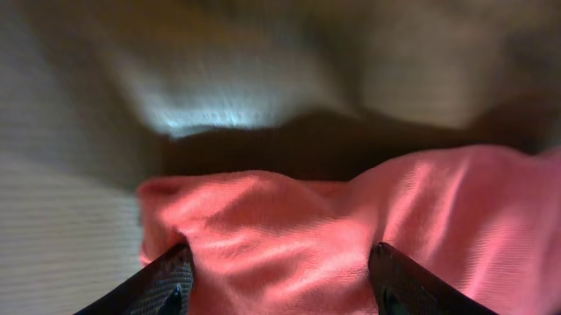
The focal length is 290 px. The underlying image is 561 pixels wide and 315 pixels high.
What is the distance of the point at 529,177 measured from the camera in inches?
4.59

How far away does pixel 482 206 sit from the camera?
11.2 cm

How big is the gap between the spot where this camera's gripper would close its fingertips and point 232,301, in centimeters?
2.4

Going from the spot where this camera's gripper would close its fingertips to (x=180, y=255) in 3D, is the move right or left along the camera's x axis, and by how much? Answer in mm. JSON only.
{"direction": "left", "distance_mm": 30}

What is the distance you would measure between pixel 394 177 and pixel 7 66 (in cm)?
11.2

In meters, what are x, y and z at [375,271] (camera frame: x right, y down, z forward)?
(0.030, 0.038, 0.093)

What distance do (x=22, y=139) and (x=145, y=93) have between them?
3.5cm

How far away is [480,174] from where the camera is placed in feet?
0.368

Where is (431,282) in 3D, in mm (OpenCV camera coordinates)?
(35, 29, 66)

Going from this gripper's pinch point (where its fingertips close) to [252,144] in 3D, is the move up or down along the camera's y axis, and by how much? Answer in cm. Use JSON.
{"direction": "up", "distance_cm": 3.8}

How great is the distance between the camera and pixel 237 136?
9.2 centimetres

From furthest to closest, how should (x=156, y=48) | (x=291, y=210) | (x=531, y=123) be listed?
(x=531, y=123) → (x=291, y=210) → (x=156, y=48)

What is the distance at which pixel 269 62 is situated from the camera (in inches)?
3.19

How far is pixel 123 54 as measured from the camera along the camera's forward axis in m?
0.070

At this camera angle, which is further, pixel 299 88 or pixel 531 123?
pixel 531 123

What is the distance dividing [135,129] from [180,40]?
0.094ft

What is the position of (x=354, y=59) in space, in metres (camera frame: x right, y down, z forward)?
(0.022, -0.030, 0.087)

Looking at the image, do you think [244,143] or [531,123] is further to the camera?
[531,123]

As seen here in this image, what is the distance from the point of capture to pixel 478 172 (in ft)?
0.367

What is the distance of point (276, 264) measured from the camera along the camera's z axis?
9.7 centimetres

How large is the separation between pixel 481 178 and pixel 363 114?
0.190 feet

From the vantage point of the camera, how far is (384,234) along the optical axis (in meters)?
0.100

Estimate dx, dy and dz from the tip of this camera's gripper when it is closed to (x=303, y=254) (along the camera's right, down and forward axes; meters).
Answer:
(0.008, -0.001, 0.002)

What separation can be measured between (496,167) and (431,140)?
28mm

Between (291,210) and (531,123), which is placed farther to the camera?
(531,123)

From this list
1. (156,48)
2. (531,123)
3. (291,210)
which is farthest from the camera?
(531,123)

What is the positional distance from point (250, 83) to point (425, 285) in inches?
2.69
